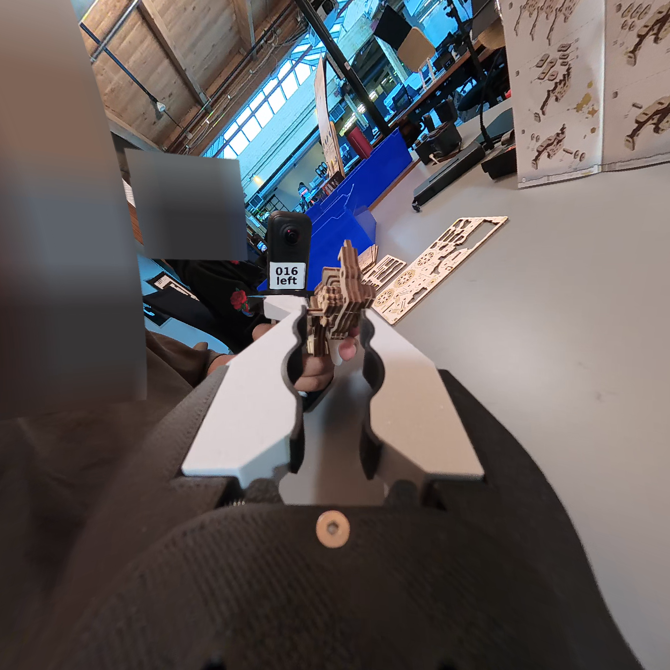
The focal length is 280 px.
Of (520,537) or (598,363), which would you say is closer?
(520,537)

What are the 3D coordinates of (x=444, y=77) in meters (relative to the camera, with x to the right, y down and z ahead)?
(0.773, -1.826, 1.992)

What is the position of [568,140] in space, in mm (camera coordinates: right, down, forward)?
(214, -178, 257)

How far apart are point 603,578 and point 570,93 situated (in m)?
0.343

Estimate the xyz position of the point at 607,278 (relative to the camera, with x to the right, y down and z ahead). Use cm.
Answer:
(17.0, -3.5, 17.6)

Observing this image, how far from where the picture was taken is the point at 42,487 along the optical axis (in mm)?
193

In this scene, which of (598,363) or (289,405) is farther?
(598,363)

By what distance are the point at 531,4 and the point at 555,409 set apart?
1.103ft

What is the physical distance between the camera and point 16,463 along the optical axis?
0.634ft

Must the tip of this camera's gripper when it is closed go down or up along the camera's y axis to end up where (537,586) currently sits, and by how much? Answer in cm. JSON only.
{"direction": "down", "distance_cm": 5.3}

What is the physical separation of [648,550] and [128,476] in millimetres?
165

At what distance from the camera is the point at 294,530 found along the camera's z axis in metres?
0.050

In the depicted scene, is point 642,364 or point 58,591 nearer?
point 642,364

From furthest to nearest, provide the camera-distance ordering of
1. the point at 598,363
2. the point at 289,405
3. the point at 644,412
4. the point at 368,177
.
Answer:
the point at 368,177, the point at 598,363, the point at 644,412, the point at 289,405

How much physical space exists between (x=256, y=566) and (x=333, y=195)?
106.8cm

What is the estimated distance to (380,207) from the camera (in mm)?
807

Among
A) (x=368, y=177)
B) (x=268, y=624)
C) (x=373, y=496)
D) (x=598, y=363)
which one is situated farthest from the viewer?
(x=368, y=177)

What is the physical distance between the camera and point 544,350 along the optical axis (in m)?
0.174

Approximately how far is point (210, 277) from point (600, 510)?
129.4 cm

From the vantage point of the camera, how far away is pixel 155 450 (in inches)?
2.64

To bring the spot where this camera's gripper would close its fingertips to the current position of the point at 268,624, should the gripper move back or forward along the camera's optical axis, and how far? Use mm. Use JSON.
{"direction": "back", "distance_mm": 113}

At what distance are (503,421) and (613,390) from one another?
51 millimetres

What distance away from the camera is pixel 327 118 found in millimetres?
1151

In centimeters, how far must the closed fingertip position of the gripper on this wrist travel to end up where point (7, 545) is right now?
23.6

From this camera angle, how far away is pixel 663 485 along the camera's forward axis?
10.5 centimetres

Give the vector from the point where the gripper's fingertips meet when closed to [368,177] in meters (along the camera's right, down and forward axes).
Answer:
(0.105, -0.474, 0.720)

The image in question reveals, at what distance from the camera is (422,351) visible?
254 mm
